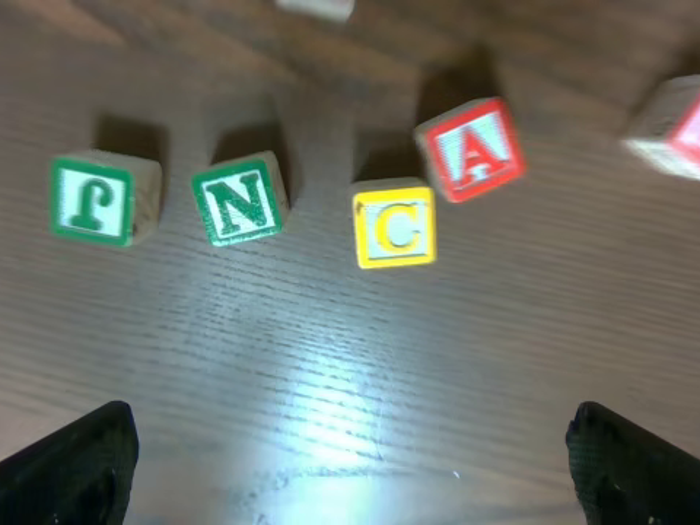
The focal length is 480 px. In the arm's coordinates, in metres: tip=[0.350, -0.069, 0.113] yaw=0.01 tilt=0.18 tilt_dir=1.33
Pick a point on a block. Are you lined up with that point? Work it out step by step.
Block: pixel (467, 140)
Going straight down, the gripper lands at: (334, 261)
Gap right in the picture ≈ 0.048 m
Gap up in the picture ≈ 0.055 m
Picture right, in the arm's axes = (cos(yaw), sin(yaw)) = (cos(0.01), sin(0.01)) = (1.000, 0.010)
Picture up, in the arm's axes = (-sin(yaw), cos(yaw)) = (-0.010, 1.000)
Move = gap right × picture right + gap up × picture up = 0.048 × (1.000, 0.010) + 0.055 × (-0.010, 1.000) = (0.047, 0.055) m
Goal = tip + move = (0.350, -0.069) + (0.047, 0.055) = (0.397, -0.014) m
Distance to move = √(0.047² + 0.055²) = 0.072 m
Lined up (within 0.02 m)? 0.072 ≥ 0.02, so no
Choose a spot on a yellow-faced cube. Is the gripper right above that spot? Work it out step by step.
Yellow-faced cube: pixel (393, 203)
Going straight down, the gripper lands at: (334, 261)
Gap right in the picture ≈ 0.021 m
Gap up in the picture ≈ 0.032 m
Picture right, in the arm's axes = (cos(yaw), sin(yaw)) = (cos(0.01), sin(0.01)) = (1.000, 0.010)
Picture up, in the arm's axes = (-sin(yaw), cos(yaw)) = (-0.010, 1.000)
Move = gap right × picture right + gap up × picture up = 0.021 × (1.000, 0.010) + 0.032 × (-0.010, 1.000) = (0.021, 0.032) m
Goal = tip + move = (0.350, -0.069) + (0.021, 0.032) = (0.371, -0.037) m
Distance to move = √(0.021² + 0.032²) = 0.038 m
Lined up (within 0.02 m)? 0.038 ≥ 0.02, so no
